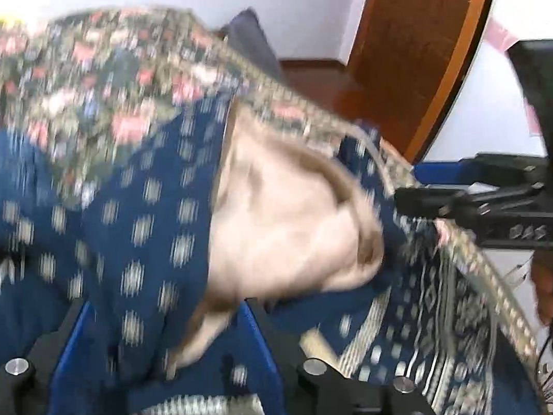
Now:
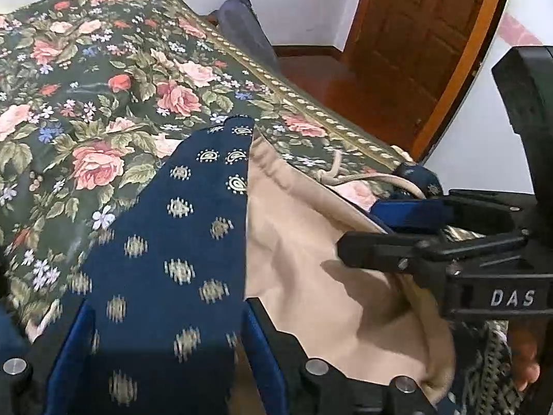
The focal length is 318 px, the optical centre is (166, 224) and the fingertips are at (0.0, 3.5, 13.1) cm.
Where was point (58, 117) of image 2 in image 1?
[98, 100]
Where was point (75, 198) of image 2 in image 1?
[113, 152]
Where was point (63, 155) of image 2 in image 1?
[103, 125]
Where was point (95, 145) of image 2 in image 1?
[128, 117]
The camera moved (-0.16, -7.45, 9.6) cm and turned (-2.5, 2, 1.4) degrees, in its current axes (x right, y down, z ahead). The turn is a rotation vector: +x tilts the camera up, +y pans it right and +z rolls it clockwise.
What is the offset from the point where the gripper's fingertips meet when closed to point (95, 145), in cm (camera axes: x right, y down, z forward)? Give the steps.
In image 1: (128, 117)
Lens distortion: too large to triangulate
Depth ~ 26.1 cm
Right of the camera ~ -6.1 cm
Down from the camera ~ -6.7 cm
Offset = (right, down, depth) - fingertips = (-6.1, -6.7, 26.1) - (0.0, 3.5, 13.1) = (-6.1, -10.2, 13.0) cm
Is that point where the fingertips would close? no
